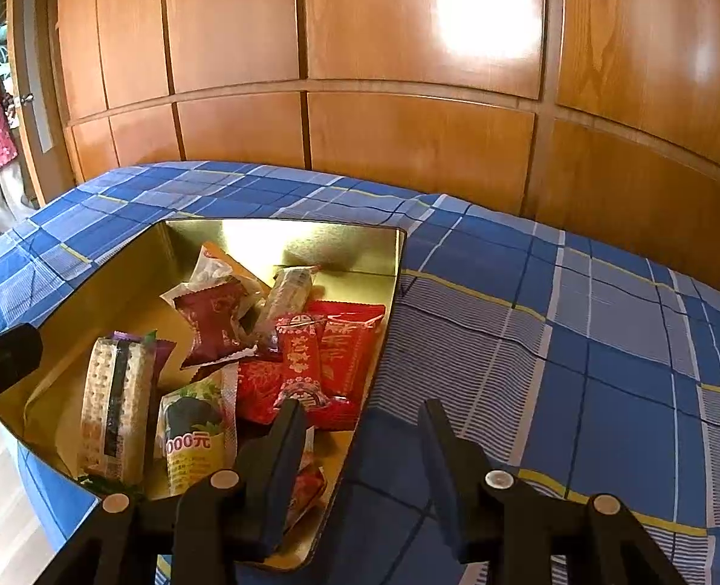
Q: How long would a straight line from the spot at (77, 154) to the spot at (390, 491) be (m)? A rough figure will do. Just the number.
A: 1.56
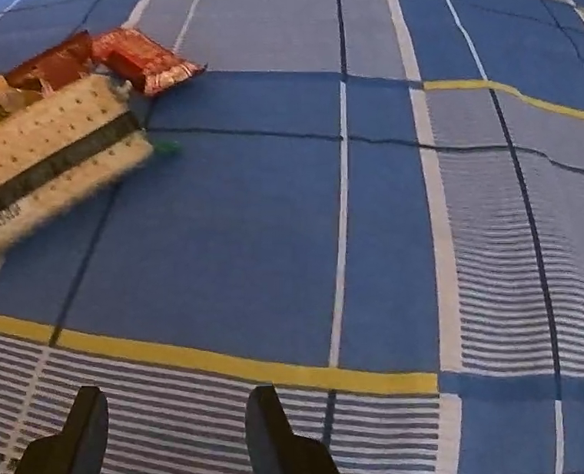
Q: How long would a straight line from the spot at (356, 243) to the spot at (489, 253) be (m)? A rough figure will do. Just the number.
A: 0.05
